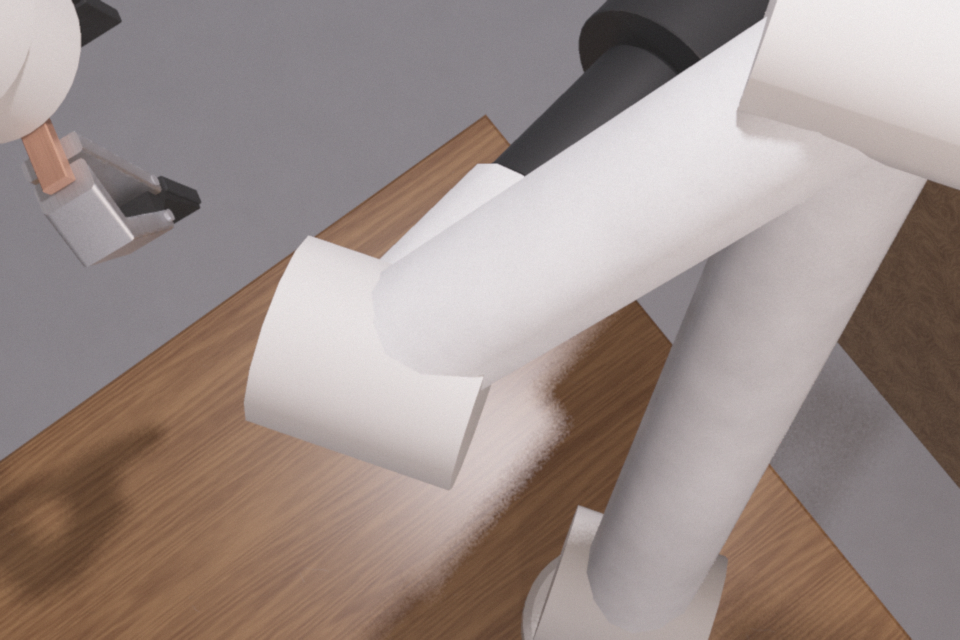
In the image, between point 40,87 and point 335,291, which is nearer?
point 335,291

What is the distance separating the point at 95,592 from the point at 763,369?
47.6 centimetres

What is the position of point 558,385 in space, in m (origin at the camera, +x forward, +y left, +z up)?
(0.925, -0.042, -0.035)

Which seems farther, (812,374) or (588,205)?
(812,374)

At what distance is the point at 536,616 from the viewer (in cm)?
86.0

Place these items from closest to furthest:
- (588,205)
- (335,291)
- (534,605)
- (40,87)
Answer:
(588,205), (335,291), (40,87), (534,605)

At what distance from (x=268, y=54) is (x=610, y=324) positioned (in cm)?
94.9

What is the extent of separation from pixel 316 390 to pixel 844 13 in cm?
19.1

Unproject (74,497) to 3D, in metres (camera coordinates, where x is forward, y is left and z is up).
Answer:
(0.906, 0.211, -0.092)

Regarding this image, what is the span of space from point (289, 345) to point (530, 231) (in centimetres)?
8.3

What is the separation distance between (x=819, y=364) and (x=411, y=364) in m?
0.13

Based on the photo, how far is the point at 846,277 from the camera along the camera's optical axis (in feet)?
1.62

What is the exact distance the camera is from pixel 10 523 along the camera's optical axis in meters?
0.90

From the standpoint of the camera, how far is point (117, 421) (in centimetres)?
91.7

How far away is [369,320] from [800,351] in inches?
5.13

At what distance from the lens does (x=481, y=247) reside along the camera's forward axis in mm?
490

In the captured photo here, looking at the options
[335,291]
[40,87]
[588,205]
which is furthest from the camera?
[40,87]

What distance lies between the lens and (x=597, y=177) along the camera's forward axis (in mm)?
467

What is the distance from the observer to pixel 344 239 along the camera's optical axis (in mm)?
943

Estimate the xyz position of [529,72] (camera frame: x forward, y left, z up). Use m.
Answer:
(1.794, -0.051, 0.255)

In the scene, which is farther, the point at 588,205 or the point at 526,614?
the point at 526,614

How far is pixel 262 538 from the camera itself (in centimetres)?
90.2

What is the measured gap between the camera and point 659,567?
0.66 meters
